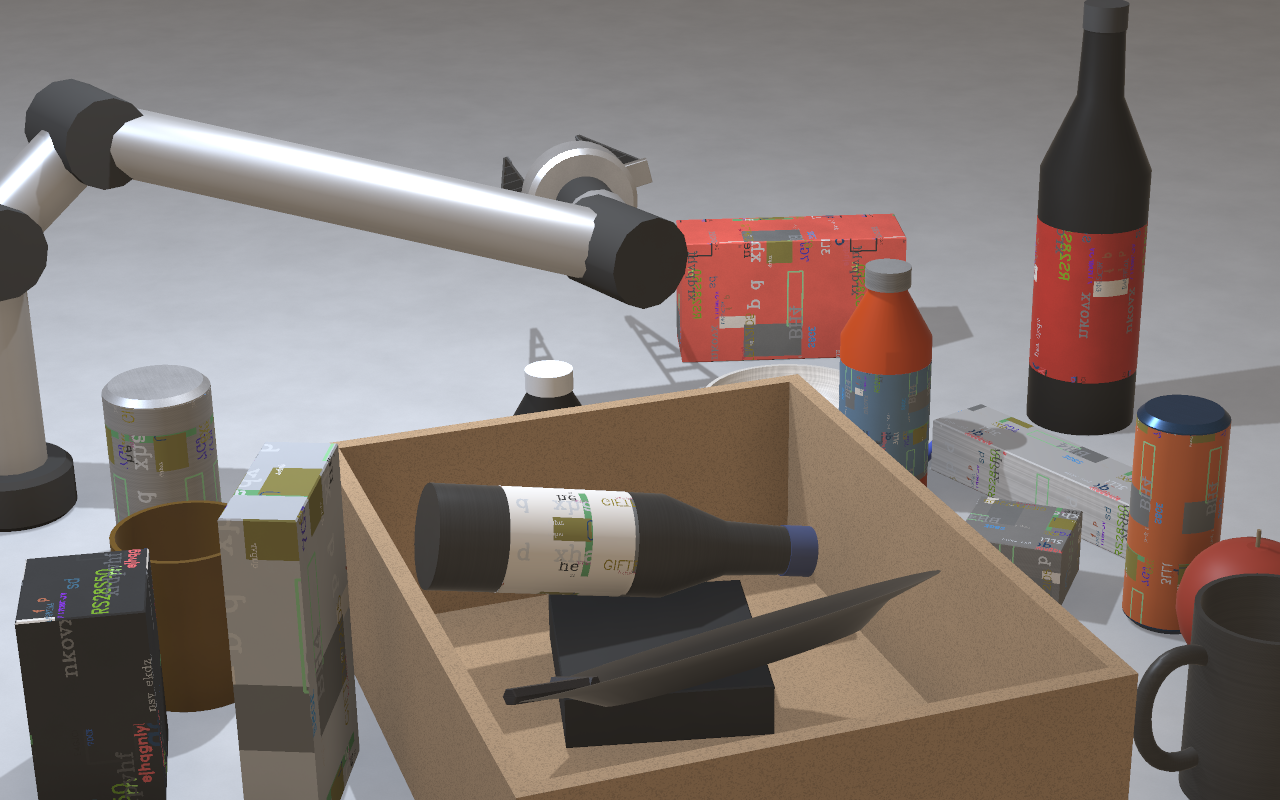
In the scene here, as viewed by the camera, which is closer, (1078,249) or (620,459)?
(620,459)

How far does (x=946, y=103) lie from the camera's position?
243.2cm

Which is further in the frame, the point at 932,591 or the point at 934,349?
the point at 934,349

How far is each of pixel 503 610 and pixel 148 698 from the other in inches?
10.69

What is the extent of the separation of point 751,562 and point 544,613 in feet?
0.446

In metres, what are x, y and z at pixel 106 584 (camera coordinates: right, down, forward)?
(-0.273, 0.095, 1.156)

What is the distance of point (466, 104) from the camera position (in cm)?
245.5

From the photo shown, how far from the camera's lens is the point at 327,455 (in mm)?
1133

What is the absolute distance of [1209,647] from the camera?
1123mm

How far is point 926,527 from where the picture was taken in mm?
1219

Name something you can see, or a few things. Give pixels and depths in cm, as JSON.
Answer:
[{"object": "can", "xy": [1172, 502], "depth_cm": 129.1}]

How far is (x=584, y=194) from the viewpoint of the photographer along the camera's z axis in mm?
1498

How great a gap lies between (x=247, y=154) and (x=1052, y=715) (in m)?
0.664

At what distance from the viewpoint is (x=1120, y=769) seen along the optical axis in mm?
1060

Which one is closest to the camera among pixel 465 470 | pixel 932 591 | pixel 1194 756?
pixel 1194 756

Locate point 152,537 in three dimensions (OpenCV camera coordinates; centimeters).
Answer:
(-28.0, 7.9, 129.3)

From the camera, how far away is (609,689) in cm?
107.9

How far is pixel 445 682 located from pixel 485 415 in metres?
0.603
